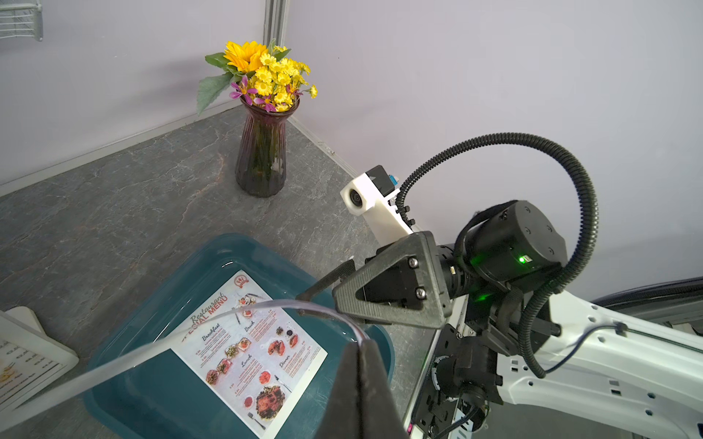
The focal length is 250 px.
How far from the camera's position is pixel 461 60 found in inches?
19.04

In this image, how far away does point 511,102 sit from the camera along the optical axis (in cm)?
47.7

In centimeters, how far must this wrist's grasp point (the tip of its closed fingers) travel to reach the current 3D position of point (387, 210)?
12.5

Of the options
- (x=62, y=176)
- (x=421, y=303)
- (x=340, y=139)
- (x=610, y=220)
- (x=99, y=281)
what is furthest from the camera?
(x=340, y=139)

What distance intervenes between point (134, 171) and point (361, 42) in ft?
1.743

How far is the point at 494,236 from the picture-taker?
18.9 centimetres

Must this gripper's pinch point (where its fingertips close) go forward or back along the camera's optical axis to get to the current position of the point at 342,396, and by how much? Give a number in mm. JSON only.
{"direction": "back", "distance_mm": 28}

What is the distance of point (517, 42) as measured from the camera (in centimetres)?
43.3

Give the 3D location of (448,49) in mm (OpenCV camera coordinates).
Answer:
(184, -308, 485)

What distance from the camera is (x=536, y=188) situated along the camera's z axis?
52.4cm

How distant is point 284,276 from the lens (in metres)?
0.443

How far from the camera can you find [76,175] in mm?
432

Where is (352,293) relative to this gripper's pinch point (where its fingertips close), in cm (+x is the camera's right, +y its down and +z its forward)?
(-0.2, -0.3, 6.8)

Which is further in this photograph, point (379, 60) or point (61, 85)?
point (379, 60)

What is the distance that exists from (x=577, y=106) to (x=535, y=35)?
0.138 m

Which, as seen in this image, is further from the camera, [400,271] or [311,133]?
[311,133]

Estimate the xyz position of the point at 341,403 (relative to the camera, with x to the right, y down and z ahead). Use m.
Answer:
(-0.004, 0.046, 0.064)

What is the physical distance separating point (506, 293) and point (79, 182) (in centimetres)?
65.9

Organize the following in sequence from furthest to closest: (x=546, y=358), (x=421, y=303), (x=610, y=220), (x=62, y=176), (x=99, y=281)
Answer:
(x=610, y=220)
(x=62, y=176)
(x=99, y=281)
(x=546, y=358)
(x=421, y=303)

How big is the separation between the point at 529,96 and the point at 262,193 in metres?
0.555

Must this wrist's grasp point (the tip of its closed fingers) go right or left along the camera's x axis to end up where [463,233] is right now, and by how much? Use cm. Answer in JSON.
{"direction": "right", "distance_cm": 9.4}

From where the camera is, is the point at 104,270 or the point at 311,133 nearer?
the point at 104,270

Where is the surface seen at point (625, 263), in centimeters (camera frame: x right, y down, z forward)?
(56.4, 9.3, 51.3)

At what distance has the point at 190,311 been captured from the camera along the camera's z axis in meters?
0.390

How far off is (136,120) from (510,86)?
745 mm

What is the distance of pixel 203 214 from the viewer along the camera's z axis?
48.2 cm

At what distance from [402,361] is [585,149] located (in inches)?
20.03
